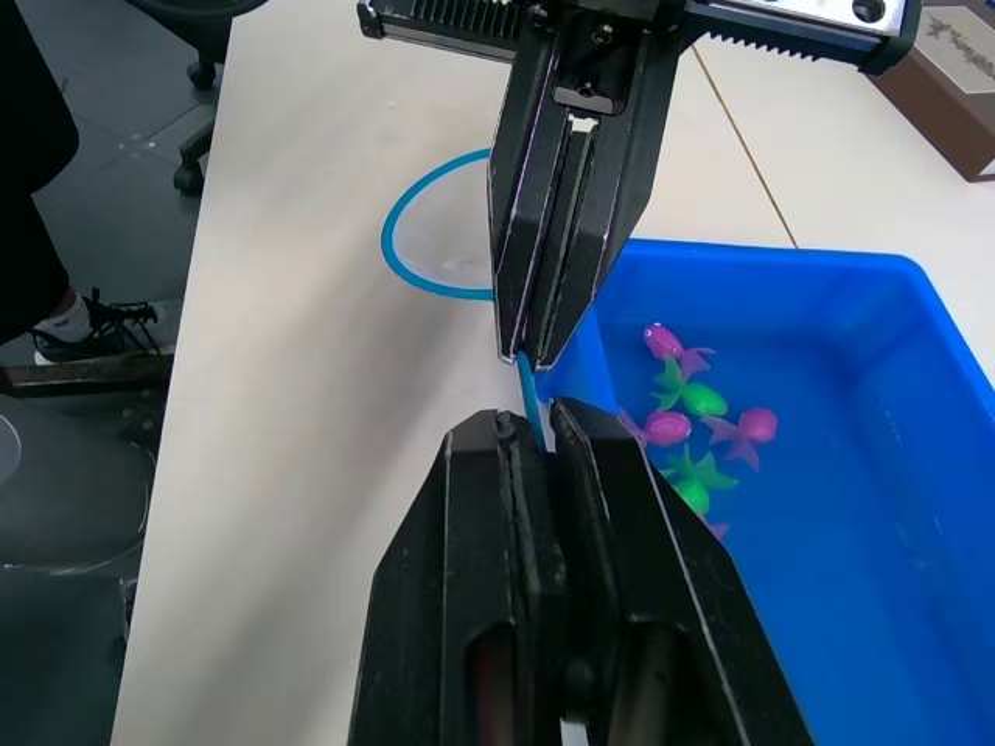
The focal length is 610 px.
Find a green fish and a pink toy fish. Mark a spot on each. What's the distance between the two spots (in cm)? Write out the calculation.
Green fish: at (703, 400), depth ≈ 28.7 cm
Pink toy fish: at (757, 423), depth ≈ 28.7 cm
Difference across the image ≈ 2.9 cm
Depth difference = 28.7 - 28.7 = 0.0 cm
Total distance = √(difference across the image² + depth difference²) = √(2.9² + 0.0²) = 2.9 cm
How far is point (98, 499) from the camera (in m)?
0.380
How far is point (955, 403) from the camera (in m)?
0.264
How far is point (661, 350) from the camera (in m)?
0.299
